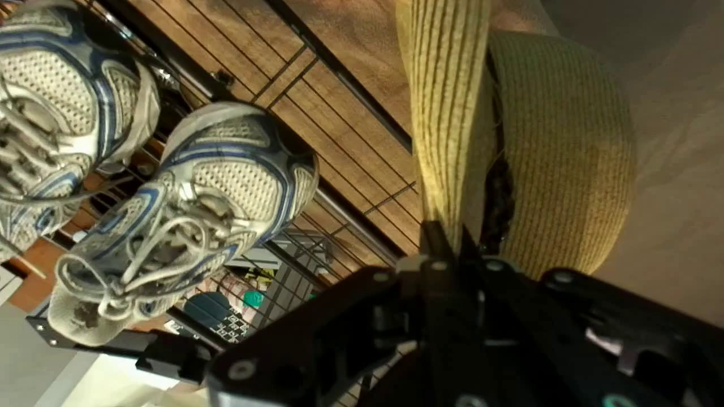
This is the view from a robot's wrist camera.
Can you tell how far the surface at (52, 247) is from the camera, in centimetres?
101.8 centimetres
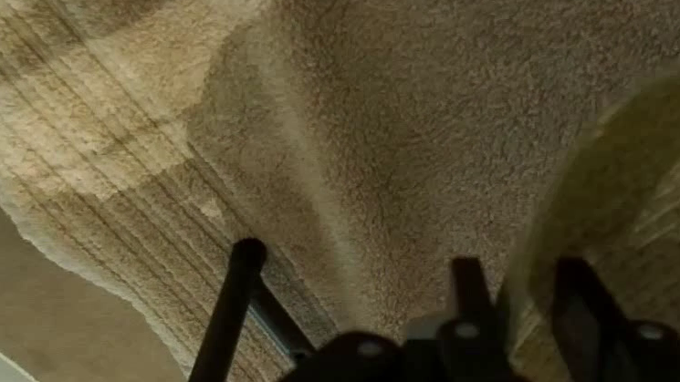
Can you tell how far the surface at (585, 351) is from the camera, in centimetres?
13.9 centimetres
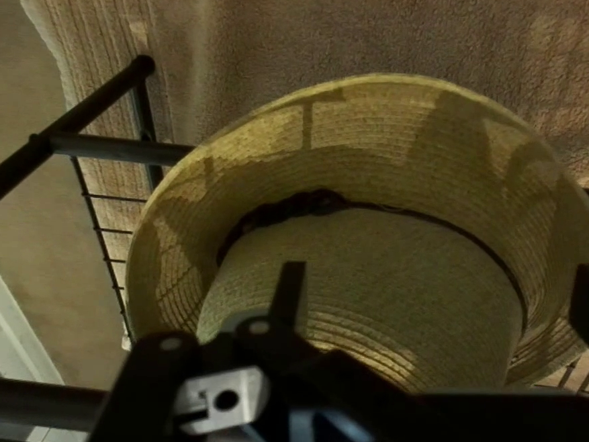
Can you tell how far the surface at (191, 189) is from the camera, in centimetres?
29.2 centimetres
